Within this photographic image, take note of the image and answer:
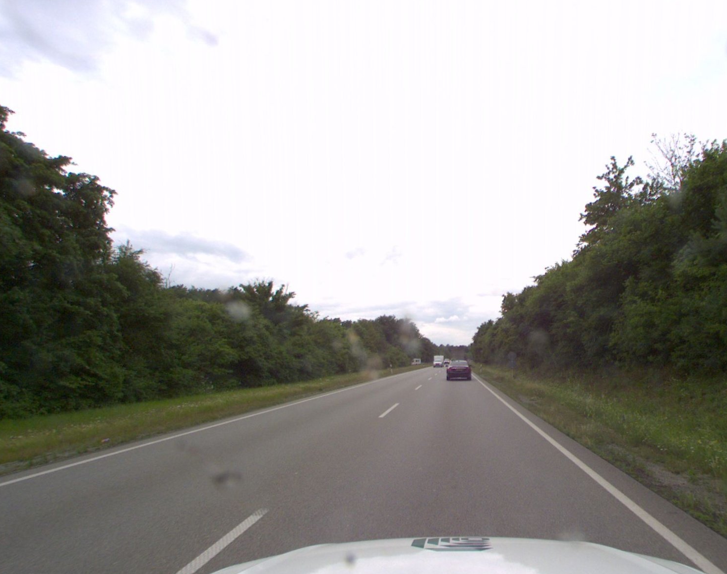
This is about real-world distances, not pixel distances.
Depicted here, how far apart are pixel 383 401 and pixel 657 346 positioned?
9.75m

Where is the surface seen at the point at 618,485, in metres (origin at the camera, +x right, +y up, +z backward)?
(2.98, -2.27, -4.93)

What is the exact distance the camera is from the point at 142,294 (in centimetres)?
2953

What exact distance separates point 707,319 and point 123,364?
2751 centimetres

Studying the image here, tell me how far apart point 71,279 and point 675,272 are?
2545cm

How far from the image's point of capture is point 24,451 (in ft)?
29.8

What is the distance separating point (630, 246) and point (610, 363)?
284 inches

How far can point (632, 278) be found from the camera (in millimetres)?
20257

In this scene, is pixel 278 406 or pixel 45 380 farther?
pixel 45 380

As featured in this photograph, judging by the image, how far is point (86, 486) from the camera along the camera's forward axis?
640 centimetres

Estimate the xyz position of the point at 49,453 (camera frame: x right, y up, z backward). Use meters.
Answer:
(-5.59, -3.06, -9.46)

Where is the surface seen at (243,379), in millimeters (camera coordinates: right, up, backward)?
(-9128, -7376, -39124)

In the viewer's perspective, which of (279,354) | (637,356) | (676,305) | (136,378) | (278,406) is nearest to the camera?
(676,305)

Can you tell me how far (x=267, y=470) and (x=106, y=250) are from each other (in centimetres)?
2300

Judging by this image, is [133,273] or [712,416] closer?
[712,416]

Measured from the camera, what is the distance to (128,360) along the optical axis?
28.4 meters

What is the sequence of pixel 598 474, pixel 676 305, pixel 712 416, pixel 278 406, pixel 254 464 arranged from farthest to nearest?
pixel 278 406 → pixel 676 305 → pixel 712 416 → pixel 254 464 → pixel 598 474

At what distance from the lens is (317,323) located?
70708mm

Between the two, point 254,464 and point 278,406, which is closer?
point 254,464

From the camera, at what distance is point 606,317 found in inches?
801

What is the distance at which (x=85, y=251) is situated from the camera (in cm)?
2487

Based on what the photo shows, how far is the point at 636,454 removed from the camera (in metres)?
6.76

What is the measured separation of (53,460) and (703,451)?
10.0m
